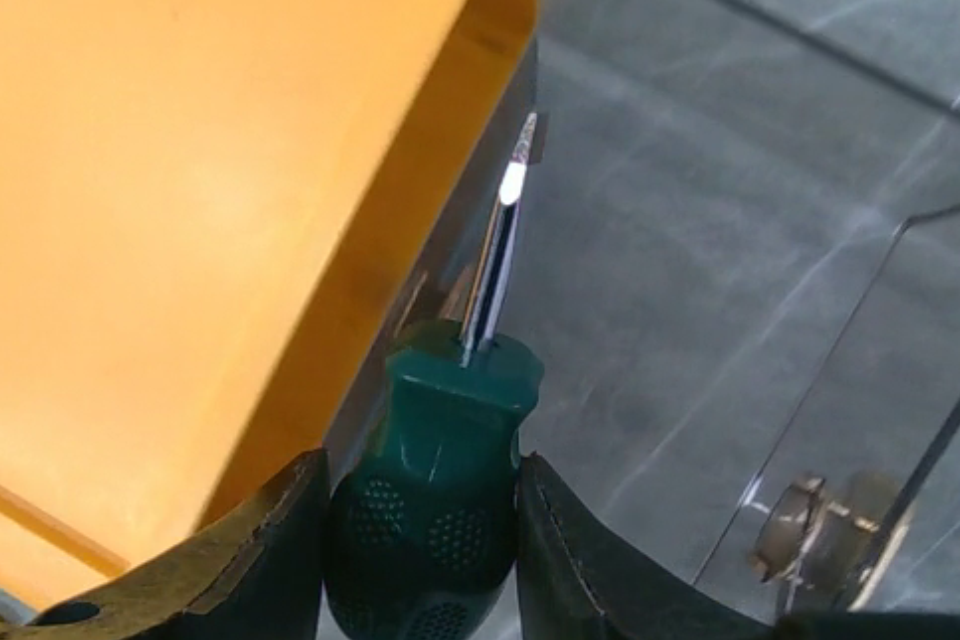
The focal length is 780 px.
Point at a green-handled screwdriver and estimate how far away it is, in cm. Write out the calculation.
Location: (422, 525)
Opposite edges: (388, 376), (537, 398)
Size in the image = √((537 - 388)² + (398 - 376)²) = 151 px
Actual size ≈ 2.5 cm
Distance from the camera = focal length × actual size / size in the image = 780 × 2.5 / 151 = 12.9 cm
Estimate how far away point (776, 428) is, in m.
0.272
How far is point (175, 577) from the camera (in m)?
0.086
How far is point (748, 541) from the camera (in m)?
0.275
